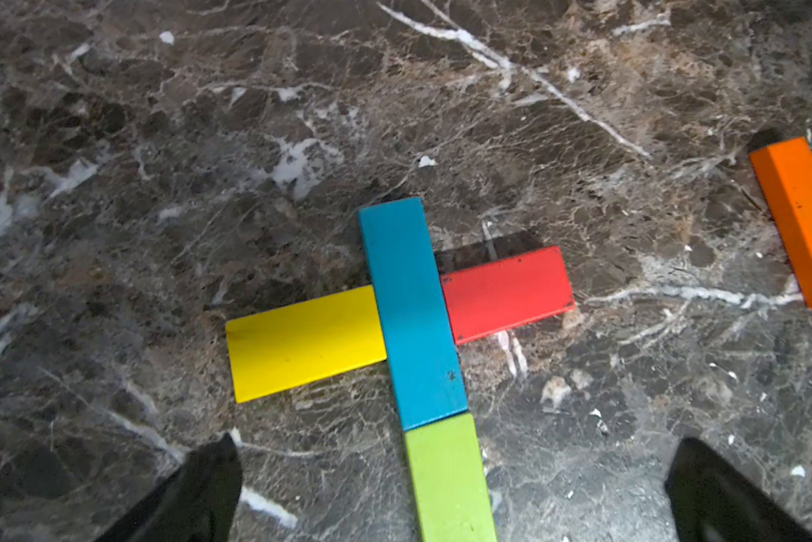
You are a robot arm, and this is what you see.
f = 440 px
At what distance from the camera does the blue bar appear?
0.190 m
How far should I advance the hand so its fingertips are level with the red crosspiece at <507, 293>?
0.101 m
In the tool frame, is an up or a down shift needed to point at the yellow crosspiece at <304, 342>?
Down
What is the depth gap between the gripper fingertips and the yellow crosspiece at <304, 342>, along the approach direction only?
0.075 m
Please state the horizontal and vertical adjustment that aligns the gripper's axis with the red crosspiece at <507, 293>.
0.028 m to the right / 0.035 m down
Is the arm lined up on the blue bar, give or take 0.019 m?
No
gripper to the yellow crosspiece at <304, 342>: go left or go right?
Left
